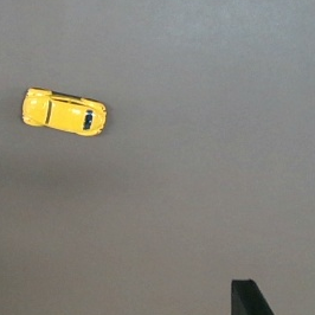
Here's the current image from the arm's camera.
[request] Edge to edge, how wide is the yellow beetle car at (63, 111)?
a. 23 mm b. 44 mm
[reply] b
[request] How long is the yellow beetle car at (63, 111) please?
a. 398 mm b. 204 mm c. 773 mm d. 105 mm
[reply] d
